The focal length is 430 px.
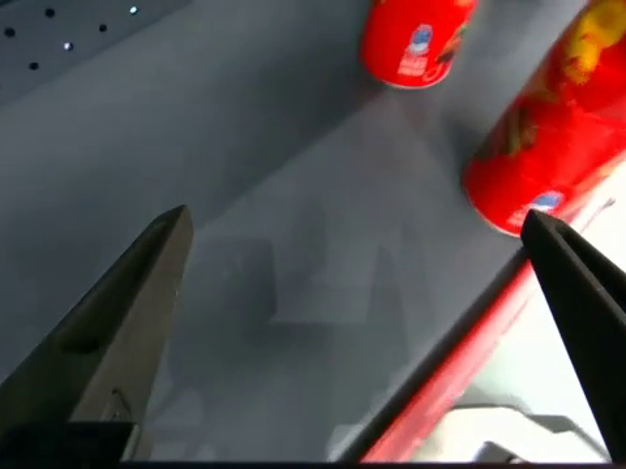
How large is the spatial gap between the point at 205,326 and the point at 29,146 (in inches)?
6.25

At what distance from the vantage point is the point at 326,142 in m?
0.269

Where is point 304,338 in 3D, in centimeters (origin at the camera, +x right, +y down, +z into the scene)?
(-0.4, 5.3, 21.5)

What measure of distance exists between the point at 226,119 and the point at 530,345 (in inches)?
8.93

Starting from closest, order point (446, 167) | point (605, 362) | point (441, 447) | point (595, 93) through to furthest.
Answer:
point (605, 362), point (595, 93), point (441, 447), point (446, 167)

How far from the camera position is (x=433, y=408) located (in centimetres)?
20.8

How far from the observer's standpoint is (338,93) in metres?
0.288

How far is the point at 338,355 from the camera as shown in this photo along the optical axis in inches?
8.33

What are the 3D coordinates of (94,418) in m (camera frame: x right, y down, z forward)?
(-0.038, 0.032, 0.074)

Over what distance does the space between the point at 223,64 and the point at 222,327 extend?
7.17 inches

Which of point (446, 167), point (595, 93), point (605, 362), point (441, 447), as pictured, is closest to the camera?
point (605, 362)

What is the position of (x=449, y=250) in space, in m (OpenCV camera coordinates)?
(0.076, 0.009, 0.237)

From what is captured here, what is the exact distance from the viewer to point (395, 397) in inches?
8.04

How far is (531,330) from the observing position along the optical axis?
9.37 inches

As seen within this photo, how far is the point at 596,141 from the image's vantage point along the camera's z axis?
18.1 cm

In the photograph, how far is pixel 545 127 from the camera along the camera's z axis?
0.634 ft

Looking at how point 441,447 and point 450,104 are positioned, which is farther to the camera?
point 450,104

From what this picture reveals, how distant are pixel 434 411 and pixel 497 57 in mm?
244

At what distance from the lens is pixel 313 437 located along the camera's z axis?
0.195 meters

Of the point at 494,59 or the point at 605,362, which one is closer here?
the point at 605,362

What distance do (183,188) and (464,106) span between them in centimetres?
18.8

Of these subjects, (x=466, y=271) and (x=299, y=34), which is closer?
(x=466, y=271)

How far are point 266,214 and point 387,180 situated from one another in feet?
0.247
